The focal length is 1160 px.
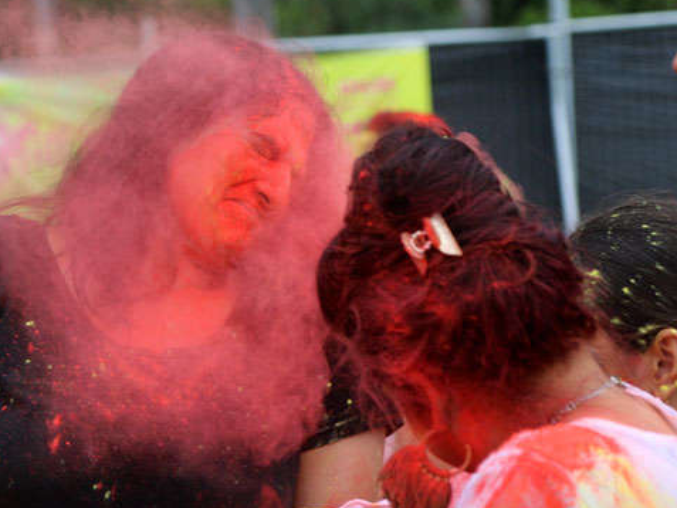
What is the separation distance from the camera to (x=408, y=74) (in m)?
9.22

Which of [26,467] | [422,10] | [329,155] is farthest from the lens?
[422,10]

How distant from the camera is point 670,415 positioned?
54.2 inches

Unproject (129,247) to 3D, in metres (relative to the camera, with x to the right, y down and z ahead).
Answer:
(-0.35, -0.01, 1.94)

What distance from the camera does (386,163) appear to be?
1.33 meters

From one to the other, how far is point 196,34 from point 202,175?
27cm

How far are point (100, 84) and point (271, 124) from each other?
477 millimetres

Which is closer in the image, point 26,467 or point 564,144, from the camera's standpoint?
point 26,467

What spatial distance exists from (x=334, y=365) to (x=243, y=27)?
2.09ft

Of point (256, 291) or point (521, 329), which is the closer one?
point (521, 329)

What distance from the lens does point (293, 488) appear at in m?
1.94

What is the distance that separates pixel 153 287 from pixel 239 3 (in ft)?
46.7

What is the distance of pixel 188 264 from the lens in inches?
76.6

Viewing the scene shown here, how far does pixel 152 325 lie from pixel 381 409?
15.8 inches

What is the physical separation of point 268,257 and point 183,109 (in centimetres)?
29

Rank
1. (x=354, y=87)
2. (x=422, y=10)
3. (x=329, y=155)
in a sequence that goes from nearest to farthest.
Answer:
1. (x=329, y=155)
2. (x=354, y=87)
3. (x=422, y=10)

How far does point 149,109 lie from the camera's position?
6.42 ft

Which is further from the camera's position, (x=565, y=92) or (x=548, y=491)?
(x=565, y=92)

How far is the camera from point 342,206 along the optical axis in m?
2.06

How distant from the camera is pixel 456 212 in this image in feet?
4.21

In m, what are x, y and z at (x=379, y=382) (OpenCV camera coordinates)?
(0.05, 0.17, 1.53)

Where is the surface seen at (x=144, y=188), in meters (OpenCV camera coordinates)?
(-0.33, -0.11, 1.94)

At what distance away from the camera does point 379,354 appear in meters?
1.36
